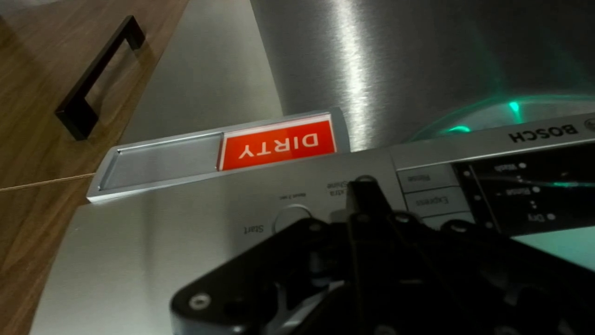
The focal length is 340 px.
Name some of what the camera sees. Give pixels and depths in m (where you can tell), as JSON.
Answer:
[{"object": "small round button", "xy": [365, 177]}, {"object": "dark cabinet handle", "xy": [94, 72], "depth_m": 0.356}, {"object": "round start button", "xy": [289, 216]}, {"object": "steel Bosch dishwasher", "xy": [139, 260], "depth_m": 0.184}, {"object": "red DIRTY sign", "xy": [279, 144], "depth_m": 0.233}]

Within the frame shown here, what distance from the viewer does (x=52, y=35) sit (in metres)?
0.564

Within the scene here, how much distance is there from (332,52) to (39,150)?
295mm

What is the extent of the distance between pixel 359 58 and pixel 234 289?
267 mm

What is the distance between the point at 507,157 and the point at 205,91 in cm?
24.4

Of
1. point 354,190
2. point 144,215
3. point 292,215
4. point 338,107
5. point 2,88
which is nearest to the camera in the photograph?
point 354,190

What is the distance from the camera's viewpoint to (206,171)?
22.3 centimetres

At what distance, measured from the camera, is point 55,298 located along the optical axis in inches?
7.12

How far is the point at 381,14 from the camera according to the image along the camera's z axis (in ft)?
1.208

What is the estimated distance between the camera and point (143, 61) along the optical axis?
42.6 cm

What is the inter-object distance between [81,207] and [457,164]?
231 millimetres

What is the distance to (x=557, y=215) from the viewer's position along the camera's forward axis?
0.161 meters

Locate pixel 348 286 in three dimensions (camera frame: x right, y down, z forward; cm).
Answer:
(1.3, 3.2, 9.3)

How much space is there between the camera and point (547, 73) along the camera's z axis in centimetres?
25.0

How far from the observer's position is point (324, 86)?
0.940ft

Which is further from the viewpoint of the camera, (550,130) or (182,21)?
(182,21)

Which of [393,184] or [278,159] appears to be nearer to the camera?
[393,184]

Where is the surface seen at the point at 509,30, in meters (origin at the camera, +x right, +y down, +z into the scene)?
(0.185, -0.122, 0.302)
